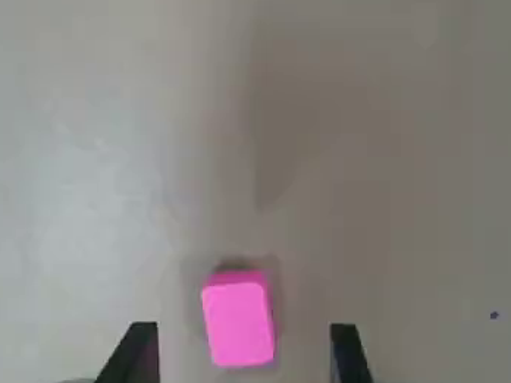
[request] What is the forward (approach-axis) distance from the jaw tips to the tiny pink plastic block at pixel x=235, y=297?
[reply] 49 millimeters
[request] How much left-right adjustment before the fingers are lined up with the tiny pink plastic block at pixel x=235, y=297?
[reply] left by 7 millimeters
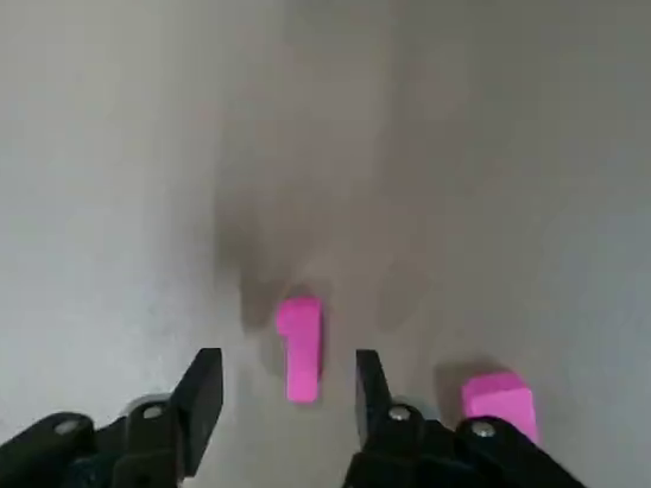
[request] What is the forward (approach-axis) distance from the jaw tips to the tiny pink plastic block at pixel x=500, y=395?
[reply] 12 millimeters
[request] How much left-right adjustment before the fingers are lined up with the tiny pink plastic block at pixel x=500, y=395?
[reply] right by 77 millimeters
